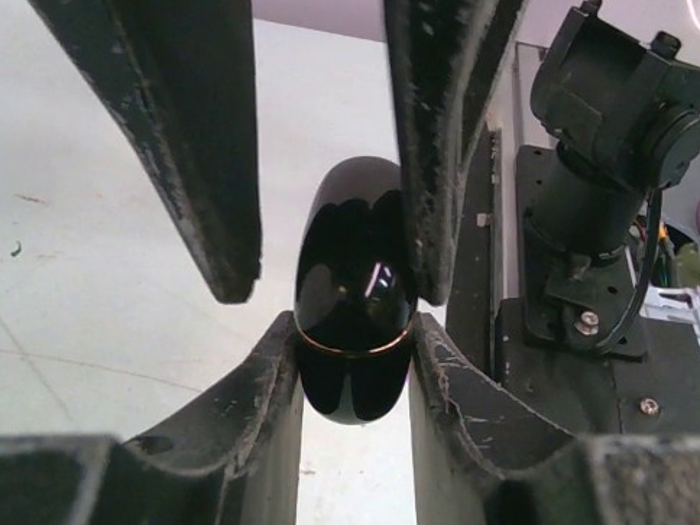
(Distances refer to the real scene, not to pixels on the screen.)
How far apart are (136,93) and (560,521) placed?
85 millimetres

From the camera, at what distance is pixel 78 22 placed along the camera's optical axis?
91 mm

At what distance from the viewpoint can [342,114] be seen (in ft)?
1.673

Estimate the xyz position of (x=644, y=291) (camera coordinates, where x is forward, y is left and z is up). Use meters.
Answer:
(0.362, -0.175, -0.017)

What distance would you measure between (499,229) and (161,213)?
22.4cm

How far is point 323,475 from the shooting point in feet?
0.934

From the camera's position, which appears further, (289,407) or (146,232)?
(146,232)

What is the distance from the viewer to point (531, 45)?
0.640 meters

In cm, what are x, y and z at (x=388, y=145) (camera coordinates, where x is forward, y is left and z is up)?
(48.6, -3.1, 9.2)

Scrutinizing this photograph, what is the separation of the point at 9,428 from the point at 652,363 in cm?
32.9

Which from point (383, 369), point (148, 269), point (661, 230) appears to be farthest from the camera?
point (661, 230)

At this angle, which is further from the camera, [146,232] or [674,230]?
[674,230]

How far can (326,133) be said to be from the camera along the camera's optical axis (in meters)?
0.488

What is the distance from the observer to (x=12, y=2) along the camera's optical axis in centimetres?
59.2

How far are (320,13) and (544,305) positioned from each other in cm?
43.6

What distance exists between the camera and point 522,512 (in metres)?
0.048

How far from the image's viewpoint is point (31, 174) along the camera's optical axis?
415 mm

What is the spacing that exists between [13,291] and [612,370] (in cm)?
33.0

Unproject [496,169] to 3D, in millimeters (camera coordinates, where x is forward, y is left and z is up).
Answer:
(480, -115, 72)

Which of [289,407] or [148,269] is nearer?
[289,407]

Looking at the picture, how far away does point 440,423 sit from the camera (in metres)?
0.084

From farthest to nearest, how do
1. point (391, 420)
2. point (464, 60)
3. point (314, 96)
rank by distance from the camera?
point (314, 96), point (391, 420), point (464, 60)

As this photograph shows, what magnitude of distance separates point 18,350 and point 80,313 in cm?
3.5
